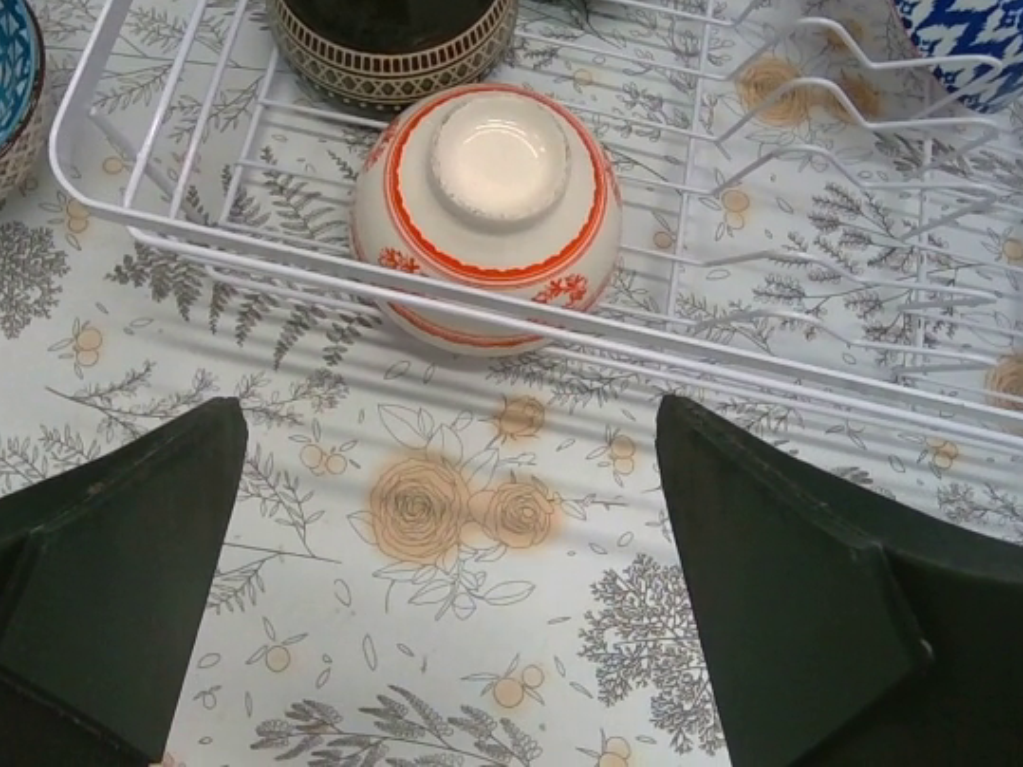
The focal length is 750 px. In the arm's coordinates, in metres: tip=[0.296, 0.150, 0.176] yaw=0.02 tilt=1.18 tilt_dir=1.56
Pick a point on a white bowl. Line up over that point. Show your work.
White bowl: pixel (486, 188)
Going straight down, the gripper lands at: (427, 485)
Error right in the picture ≈ 0.016 m
Error up in the picture ≈ 0.092 m
Picture right, in the arm's axes = (cos(yaw), sin(yaw)) = (cos(0.02), sin(0.02)) = (1.000, 0.020)
Picture up, in the arm's axes = (-sin(yaw), cos(yaw)) = (-0.020, 1.000)
Move = error right · picture right + error up · picture up = 0.016 · (1.000, 0.020) + 0.092 · (-0.020, 1.000) = (0.014, 0.092) m
Goal = tip + move = (0.296, 0.150) + (0.014, 0.092) = (0.310, 0.242) m
Distance to move = √(0.014² + 0.092²) = 0.093 m
Already lined up (within 0.02 m)? 0.093 ≥ 0.02, so no
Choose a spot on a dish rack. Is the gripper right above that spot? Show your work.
Dish rack: pixel (820, 205)
Going straight down, the gripper lands at: (427, 485)
Error right in the picture ≈ 0.185 m
Error up in the picture ≈ 0.131 m
Picture right, in the arm's axes = (cos(yaw), sin(yaw)) = (cos(0.02), sin(0.02)) = (1.000, 0.020)
Picture up, in the arm's axes = (-sin(yaw), cos(yaw)) = (-0.020, 1.000)
Move = error right · picture right + error up · picture up = 0.185 · (1.000, 0.020) + 0.131 · (-0.020, 1.000) = (0.182, 0.135) m
Goal = tip + move = (0.296, 0.150) + (0.182, 0.135) = (0.478, 0.285) m
Distance to move = √(0.182² + 0.135²) = 0.227 m
Lined up (within 0.02 m)? 0.227 ≥ 0.02, so no
